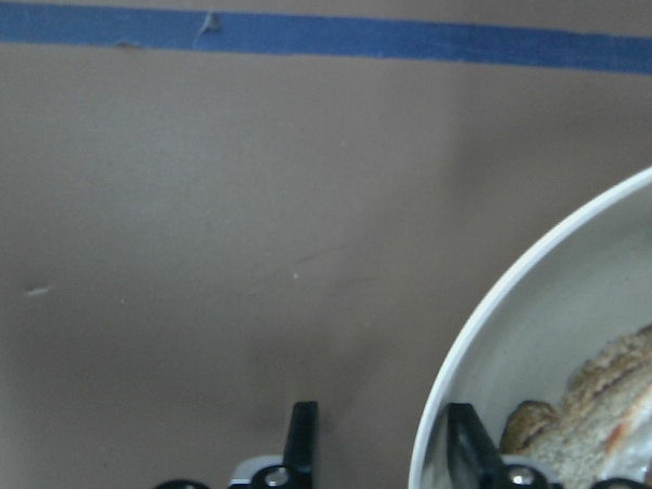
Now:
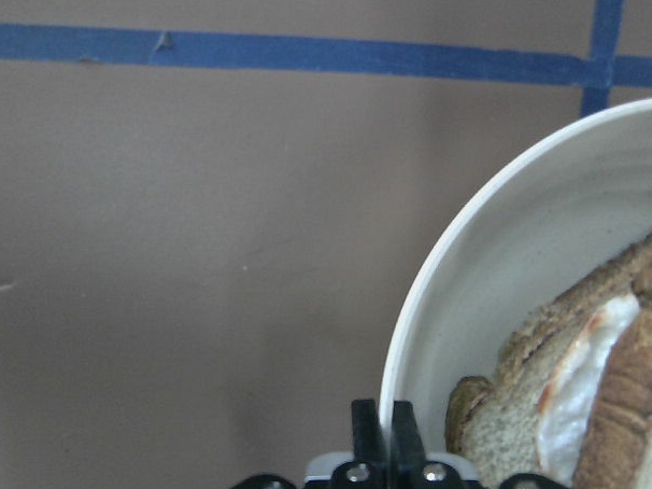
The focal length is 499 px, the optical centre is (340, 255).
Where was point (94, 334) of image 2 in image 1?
[132, 342]
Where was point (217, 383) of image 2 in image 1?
[261, 397]
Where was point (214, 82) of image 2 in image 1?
[265, 70]
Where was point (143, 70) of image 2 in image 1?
[187, 56]
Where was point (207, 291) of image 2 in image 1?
[252, 299]
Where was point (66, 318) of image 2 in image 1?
[102, 325]
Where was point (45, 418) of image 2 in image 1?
[81, 428]
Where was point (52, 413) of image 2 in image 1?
[88, 423]
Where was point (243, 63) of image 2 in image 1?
[298, 48]
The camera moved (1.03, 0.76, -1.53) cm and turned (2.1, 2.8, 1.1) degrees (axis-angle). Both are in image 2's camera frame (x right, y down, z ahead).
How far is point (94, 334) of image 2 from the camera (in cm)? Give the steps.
In image 1: (132, 342)
Lens distortion: small
Corrected for the turn = (132, 342) rotated by (-2.1, -2.8, -1.1) degrees = (103, 367)
Parallax in y = 367 - 334 = 33 px
Pixels from centre = 367 - 255 = 112 px
Depth = (focal length × move down - pixels from centre × move ahead) / parallax = (499 × 0.76 - 112 × (-1.53)) / 33 = (379.24 - (-171.36)) / 33 = 550.6 / 33 = 16.7 cm
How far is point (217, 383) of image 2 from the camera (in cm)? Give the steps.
In image 1: (261, 397)
Lens distortion: small
Corrected for the turn = (261, 397) rotated by (-2.1, -2.8, -1.1) degrees = (238, 420)
Parallax in y = 420 - 383 = 37 px
Pixels from centre = 420 - 255 = 165 px
Depth = (focal length × move down - pixels from centre × move ahead) / parallax = (499 × 0.76 - 165 × (-1.53)) / 37 = (379.24 - (-252.45)) / 37 = 631.69 / 37 = 17.1 cm
